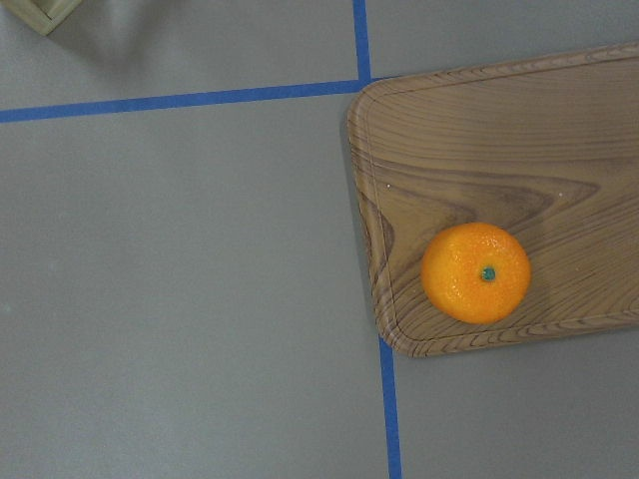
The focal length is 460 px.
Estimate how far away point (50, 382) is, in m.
0.375
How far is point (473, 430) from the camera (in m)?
0.367
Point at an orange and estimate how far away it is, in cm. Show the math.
Location: (477, 273)
Edge pixels: (428, 248), (524, 297)
Apparent size = sqrt((524 - 428)^2 + (297 - 248)^2) = 108 px
Actual size ≈ 7.1 cm
Distance from the camera = focal length * actual size / apparent size = 460 * 7.1 / 108 = 30.2 cm
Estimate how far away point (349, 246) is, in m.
0.369
